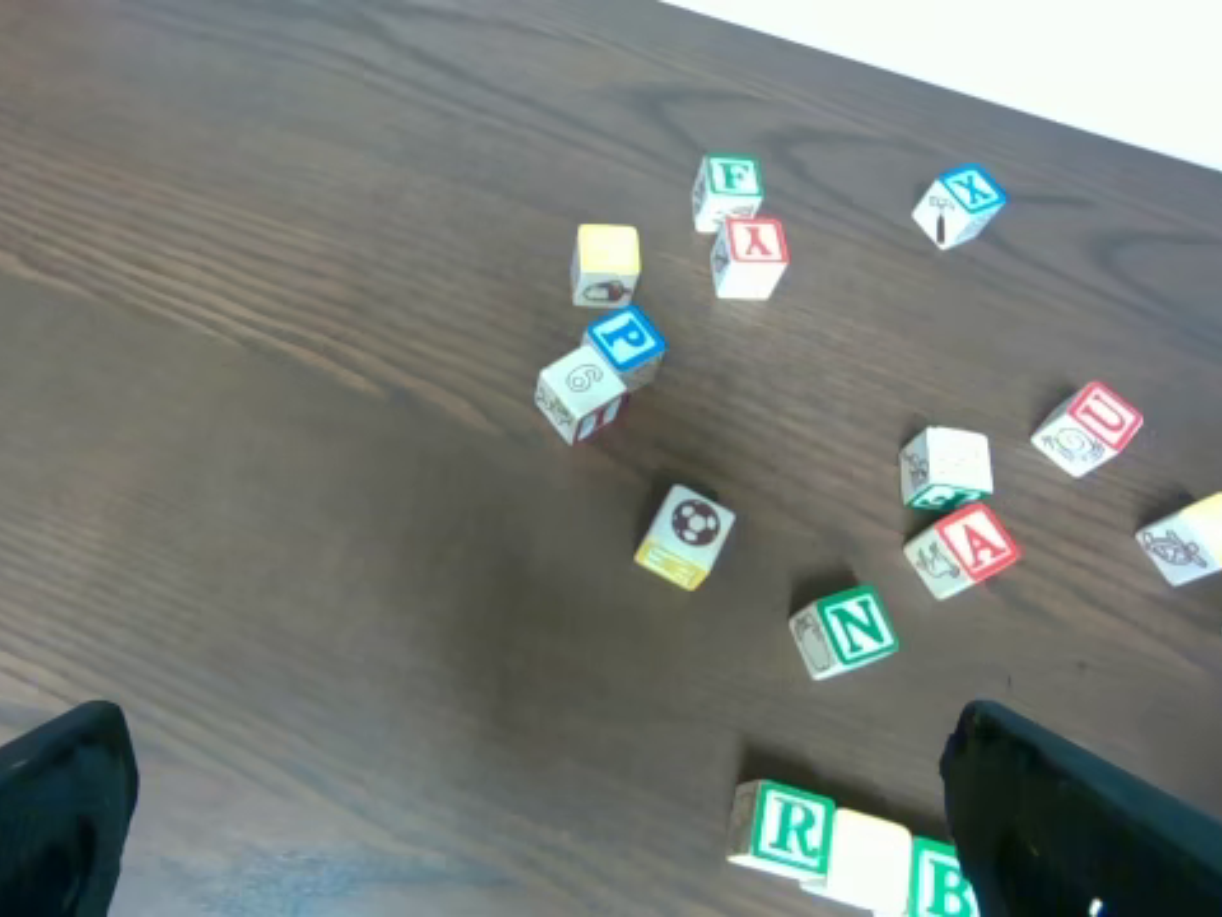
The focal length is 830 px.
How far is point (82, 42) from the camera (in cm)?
48.9
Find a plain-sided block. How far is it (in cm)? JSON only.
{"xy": [943, 457], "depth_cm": 38.3}
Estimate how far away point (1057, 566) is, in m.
0.398
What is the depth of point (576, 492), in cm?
39.1
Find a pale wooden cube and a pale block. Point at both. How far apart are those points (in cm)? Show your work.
Pale wooden cube: pixel (1202, 538), depth: about 37.7 cm
Pale block: pixel (581, 393), depth: about 38.0 cm
Difference in the image plane: about 29.4 cm
Depth difference = 38.0 - 37.7 = 0.3 cm
Distance = sqrt(difference in the image plane^2 + depth difference^2) = sqrt(29.4^2 + 0.3^2) = 29.4 cm
